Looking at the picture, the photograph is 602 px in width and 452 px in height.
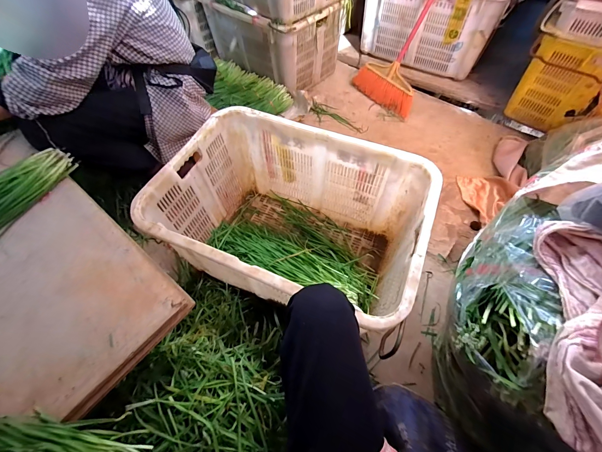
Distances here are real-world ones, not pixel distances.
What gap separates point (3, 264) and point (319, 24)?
1.336m

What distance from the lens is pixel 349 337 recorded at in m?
0.406

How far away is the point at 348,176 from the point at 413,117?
687mm

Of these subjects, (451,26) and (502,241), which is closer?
(502,241)

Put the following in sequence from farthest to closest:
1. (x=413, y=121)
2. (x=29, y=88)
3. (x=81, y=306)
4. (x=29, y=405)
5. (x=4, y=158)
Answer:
(x=413, y=121)
(x=4, y=158)
(x=29, y=88)
(x=81, y=306)
(x=29, y=405)

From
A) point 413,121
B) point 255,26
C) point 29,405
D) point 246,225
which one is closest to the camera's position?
point 29,405

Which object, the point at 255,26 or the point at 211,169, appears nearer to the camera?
the point at 211,169

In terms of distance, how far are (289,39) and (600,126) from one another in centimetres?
111.3

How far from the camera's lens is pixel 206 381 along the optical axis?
0.506 meters

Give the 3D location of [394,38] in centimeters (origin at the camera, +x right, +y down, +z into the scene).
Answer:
(46.0, -92.7, 136.0)

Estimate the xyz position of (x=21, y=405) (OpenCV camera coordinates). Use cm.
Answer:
(-42.7, 27.4, 42.0)

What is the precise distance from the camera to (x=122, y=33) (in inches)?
27.10

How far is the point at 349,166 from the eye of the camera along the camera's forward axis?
820 millimetres

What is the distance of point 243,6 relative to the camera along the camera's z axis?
3.856 feet

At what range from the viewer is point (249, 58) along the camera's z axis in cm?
136.3

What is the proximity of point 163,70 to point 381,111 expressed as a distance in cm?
95.8

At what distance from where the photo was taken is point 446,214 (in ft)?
3.410

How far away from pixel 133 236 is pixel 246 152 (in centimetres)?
50.7

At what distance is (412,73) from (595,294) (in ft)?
4.541

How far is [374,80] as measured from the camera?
4.495ft

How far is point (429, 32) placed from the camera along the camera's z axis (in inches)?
49.84

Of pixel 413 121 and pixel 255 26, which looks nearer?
pixel 255 26

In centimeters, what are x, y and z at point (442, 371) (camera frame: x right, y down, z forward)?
(34.9, 35.9, 68.1)
